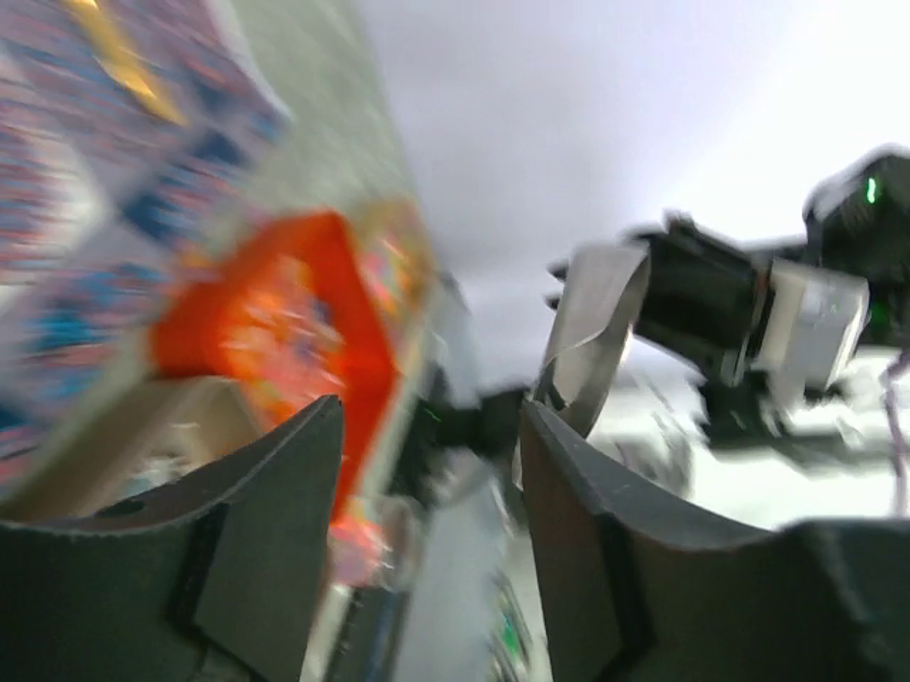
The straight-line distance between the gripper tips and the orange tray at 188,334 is 0.22 metres.
